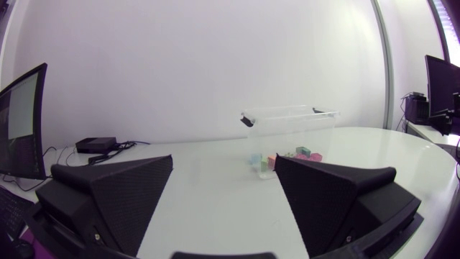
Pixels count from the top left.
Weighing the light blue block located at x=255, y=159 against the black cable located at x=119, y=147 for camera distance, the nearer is the light blue block.
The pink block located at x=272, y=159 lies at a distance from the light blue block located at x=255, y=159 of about 6.4 cm.
